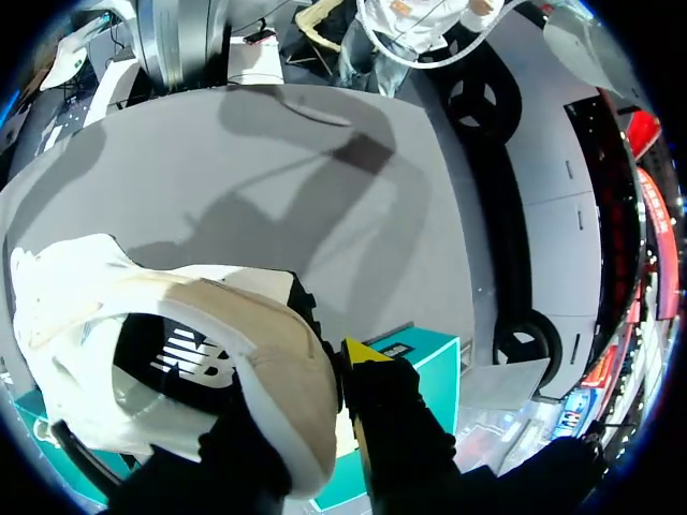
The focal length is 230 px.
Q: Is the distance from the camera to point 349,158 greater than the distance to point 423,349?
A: Yes
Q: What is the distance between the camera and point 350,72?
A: It's roughly 95.8 centimeters from the lens.
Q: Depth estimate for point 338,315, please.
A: Around 42.8 centimeters.
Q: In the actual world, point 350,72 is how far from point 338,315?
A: I'd say 126.0 centimeters.
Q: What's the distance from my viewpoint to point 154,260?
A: 29.6 centimeters, roughly.
